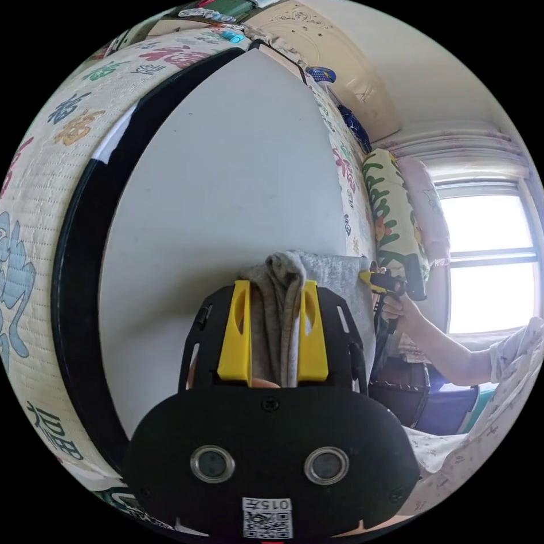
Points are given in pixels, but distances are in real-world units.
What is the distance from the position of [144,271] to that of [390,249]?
3.945ft

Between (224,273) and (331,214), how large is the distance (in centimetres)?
36.7

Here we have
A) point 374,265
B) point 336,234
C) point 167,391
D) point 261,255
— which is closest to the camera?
point 167,391

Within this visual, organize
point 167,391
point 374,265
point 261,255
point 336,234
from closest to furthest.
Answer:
1. point 167,391
2. point 261,255
3. point 336,234
4. point 374,265

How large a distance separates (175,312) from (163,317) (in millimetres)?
15

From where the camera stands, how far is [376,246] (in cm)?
98.9

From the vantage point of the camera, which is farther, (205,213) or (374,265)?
(374,265)

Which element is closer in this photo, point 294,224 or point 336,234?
point 294,224

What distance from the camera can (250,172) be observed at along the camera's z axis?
238 millimetres

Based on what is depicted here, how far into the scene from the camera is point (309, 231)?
13.23 inches

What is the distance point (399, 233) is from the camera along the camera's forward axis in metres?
0.855

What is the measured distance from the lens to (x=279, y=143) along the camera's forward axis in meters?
0.298

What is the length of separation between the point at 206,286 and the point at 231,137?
0.821ft

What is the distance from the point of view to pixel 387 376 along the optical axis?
2.616 feet

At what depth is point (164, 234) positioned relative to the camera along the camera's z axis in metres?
0.150

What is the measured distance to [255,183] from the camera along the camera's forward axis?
243 millimetres

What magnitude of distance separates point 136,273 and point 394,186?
1.471 m

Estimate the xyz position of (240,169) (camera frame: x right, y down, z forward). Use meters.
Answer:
(-0.050, -0.162, 0.225)

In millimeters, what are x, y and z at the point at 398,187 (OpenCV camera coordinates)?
(955, -658, 902)

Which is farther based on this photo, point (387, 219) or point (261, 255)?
point (387, 219)

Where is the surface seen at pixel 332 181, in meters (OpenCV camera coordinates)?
(0.207, -0.312, 0.482)

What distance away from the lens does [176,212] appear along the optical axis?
160 mm

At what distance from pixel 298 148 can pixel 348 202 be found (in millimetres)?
361
